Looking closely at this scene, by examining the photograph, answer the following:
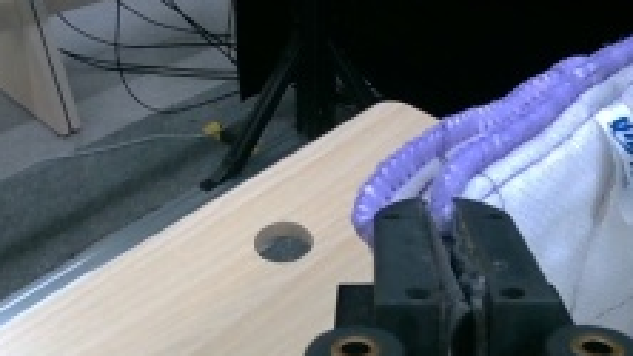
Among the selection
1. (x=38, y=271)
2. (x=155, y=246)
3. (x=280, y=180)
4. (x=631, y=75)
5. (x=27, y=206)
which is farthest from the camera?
(x=27, y=206)

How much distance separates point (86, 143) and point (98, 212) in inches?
11.06

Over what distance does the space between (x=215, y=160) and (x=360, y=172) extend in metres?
1.083

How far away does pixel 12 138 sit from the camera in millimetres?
1714

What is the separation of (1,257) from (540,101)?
143.6cm

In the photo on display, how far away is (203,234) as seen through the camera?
53.5cm

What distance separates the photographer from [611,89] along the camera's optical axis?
14.7cm

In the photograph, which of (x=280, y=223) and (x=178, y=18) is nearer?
(x=280, y=223)

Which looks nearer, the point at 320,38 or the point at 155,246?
the point at 155,246

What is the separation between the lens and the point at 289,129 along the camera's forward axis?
1.717m

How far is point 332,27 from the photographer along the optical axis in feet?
4.994

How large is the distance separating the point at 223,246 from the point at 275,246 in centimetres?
4.2

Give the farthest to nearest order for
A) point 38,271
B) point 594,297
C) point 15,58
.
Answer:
1. point 15,58
2. point 38,271
3. point 594,297

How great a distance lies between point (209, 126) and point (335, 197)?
121.5 cm

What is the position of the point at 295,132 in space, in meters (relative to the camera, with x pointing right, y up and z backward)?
(-0.053, 0.122, -1.710)

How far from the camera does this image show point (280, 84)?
1.542 metres

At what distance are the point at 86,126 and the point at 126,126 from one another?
0.340 ft

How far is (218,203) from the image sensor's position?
56.5 centimetres

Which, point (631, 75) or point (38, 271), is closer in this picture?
point (631, 75)

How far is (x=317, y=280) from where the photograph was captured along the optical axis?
1.616 ft

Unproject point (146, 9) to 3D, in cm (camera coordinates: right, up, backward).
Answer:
(-54.5, 54.7, -212.1)

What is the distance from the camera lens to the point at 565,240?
0.125m

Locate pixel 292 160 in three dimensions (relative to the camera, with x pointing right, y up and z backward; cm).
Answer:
(-2.2, 1.6, -61.5)
